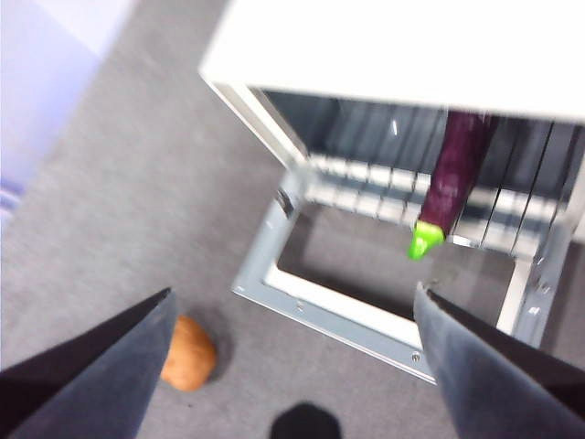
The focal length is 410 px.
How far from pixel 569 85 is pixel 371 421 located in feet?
1.06

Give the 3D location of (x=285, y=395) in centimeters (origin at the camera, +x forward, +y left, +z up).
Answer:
(43.2, 1.5, -18.5)

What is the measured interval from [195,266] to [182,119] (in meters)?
0.25

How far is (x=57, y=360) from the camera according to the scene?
0.272 feet

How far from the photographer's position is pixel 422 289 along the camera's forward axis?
0.13 meters

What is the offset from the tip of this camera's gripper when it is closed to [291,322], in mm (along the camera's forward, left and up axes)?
(336, 11, -87)

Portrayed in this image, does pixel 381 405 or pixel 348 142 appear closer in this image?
pixel 381 405

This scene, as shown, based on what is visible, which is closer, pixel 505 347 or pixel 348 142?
pixel 505 347

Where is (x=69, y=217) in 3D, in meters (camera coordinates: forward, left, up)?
(0.677, 0.377, 0.001)

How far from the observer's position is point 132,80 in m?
0.75

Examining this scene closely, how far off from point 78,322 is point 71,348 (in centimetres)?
57.6

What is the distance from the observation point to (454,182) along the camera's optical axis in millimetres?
326

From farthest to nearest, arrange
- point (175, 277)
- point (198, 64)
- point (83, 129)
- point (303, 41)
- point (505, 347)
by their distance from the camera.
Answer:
1. point (83, 129)
2. point (198, 64)
3. point (175, 277)
4. point (303, 41)
5. point (505, 347)

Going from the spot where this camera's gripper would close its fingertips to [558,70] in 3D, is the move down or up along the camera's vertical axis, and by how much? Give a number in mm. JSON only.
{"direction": "up", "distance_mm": 110}

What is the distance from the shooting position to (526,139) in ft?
1.21

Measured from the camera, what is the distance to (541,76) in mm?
229

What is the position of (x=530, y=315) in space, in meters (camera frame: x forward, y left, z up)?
(0.334, -0.186, -0.079)

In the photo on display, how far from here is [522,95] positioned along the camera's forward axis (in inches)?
9.08

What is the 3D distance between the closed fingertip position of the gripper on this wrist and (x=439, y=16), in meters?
0.24

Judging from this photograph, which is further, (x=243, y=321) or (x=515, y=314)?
(x=243, y=321)

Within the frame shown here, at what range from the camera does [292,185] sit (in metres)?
0.48

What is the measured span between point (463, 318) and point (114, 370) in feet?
0.28

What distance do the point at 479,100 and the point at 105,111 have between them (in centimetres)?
69.1

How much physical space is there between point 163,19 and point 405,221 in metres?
0.64

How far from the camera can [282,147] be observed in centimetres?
43.9

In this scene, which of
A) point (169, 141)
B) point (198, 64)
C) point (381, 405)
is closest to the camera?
point (381, 405)

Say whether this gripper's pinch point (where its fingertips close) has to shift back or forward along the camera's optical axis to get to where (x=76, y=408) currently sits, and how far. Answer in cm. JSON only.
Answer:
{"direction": "back", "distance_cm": 4.4}
